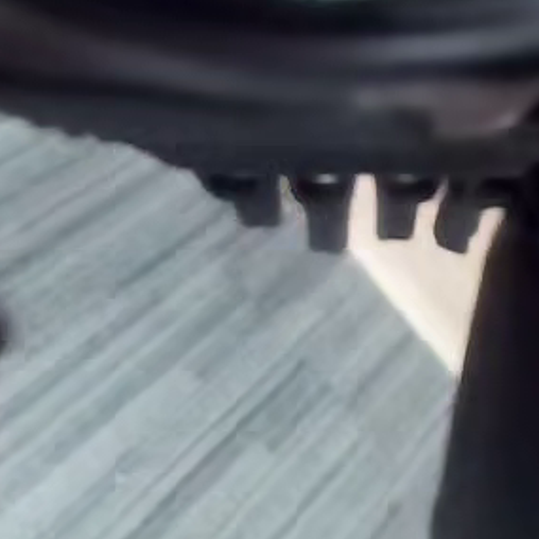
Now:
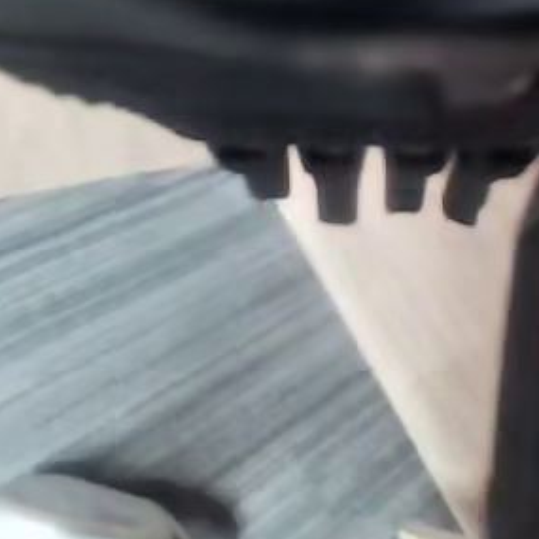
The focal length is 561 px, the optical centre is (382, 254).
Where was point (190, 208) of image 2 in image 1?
hidden
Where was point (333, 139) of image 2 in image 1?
on the gripper
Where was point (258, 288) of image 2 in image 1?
hidden
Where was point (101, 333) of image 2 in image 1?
[5, 141]
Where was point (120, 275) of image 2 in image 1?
hidden
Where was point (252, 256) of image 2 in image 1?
hidden
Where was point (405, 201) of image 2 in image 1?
on the gripper
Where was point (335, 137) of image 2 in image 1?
on the gripper
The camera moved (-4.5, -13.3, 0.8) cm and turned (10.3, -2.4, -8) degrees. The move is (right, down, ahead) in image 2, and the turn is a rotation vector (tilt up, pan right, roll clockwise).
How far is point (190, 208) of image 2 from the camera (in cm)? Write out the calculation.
Same point in image 1: hidden, so can't triangulate
Estimated depth: about 62.2 cm
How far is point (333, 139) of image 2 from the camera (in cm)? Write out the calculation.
Same point in image 1: it moves with the camera, so can't triangulate
Estimated depth: about 6.2 cm
